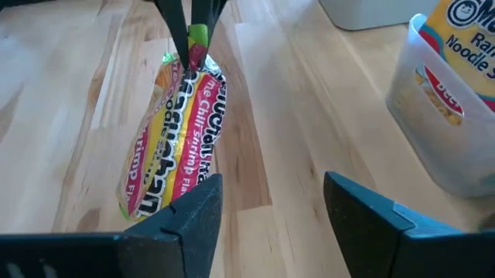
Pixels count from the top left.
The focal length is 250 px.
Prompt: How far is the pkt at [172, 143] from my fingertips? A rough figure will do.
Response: 6 centimetres

